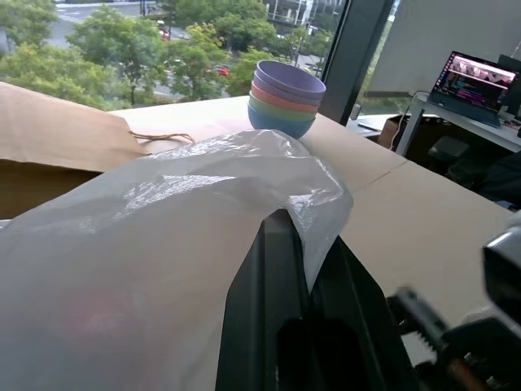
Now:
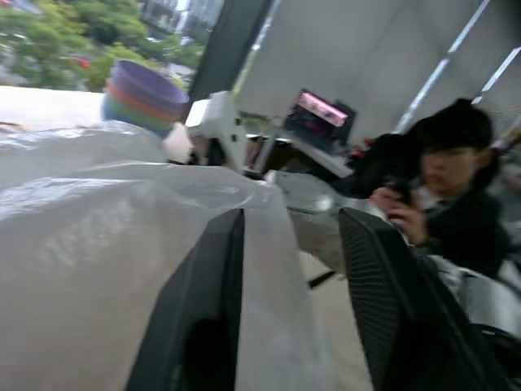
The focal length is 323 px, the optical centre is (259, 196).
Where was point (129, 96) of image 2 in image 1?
[271, 94]
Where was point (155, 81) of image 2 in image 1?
[293, 75]
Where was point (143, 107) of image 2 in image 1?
[285, 103]
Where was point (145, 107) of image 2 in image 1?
[286, 103]
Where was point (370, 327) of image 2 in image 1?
on the gripper
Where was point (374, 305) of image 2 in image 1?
on the gripper
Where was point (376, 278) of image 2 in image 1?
on the gripper
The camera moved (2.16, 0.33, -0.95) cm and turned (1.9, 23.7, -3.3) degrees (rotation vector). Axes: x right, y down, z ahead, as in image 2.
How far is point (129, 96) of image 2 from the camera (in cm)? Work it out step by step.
In image 1: (271, 94)
Lens distortion: small
With the camera's turn undone = (271, 94) rotated by (-1.9, -23.7, 3.3) degrees = (138, 96)
Shift in x = 138 - 129 = 9 px, too small to triangulate
Depth by eye ≈ 53.3 cm
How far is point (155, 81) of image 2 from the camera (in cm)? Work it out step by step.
In image 1: (293, 75)
Lens distortion: small
With the camera's turn undone = (293, 75) rotated by (-1.9, -23.7, 3.3) degrees = (163, 81)
Shift in x = 163 - 155 = 8 px, too small to triangulate
Depth by eye ≈ 62.6 cm
